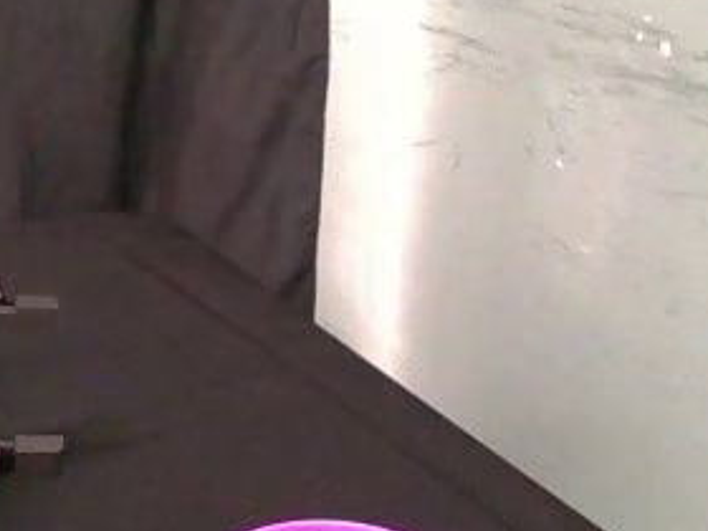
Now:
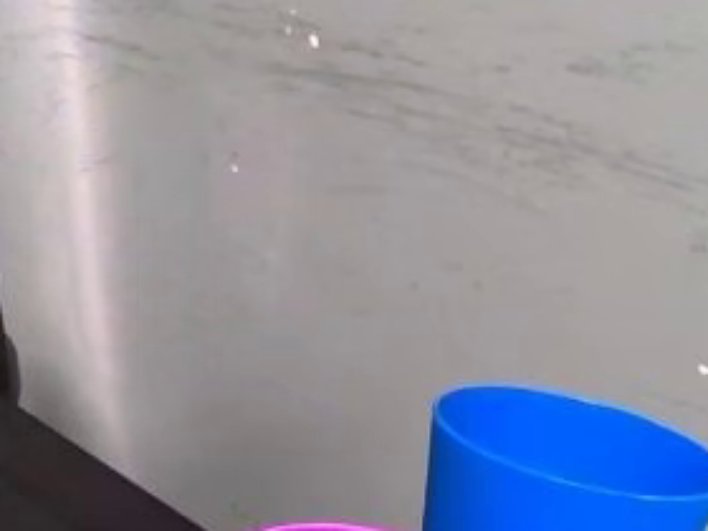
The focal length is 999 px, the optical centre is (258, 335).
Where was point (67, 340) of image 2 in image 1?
[355, 306]
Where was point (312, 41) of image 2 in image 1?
[663, 49]
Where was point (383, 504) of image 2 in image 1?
[667, 500]
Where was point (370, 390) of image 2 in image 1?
[672, 389]
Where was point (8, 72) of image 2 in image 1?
[337, 52]
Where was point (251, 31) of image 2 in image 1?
[599, 34]
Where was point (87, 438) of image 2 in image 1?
hidden
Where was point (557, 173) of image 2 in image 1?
out of view
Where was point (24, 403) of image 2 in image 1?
hidden
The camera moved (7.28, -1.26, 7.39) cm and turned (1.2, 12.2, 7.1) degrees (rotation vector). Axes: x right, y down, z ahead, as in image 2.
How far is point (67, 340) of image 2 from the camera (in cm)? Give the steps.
Match in image 1: (355, 306)
Lens distortion: small
With the camera's turn undone = (355, 306) rotated by (-1.2, -12.2, -7.1) degrees = (139, 328)
Shift in x = 139 - 67 = 72 px
Pixels from centre = 139 - 258 = -119 px
Depth = (focal length × move right - pixels from centre × move ahead) / shift = (999 × 7.28 - (-119) × 7.39) / 72 = (7272.72 - (-879.41)) / 72 = 8152.13 / 72 = 113.2 cm
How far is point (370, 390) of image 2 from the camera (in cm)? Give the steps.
Match in image 1: (672, 389)
Lens distortion: small
With the camera's turn undone = (672, 389) rotated by (-1.2, -12.2, -7.1) degrees = (445, 370)
Shift in x = 445 - 370 = 75 px
Pixels from centre = 445 - 258 = 187 px
Depth = (focal length × move right - pixels from centre × move ahead) / shift = (999 × 7.28 - 187 × 7.39) / 75 = (7272.72 - 1381.93) / 75 = 5890.79 / 75 = 78.5 cm
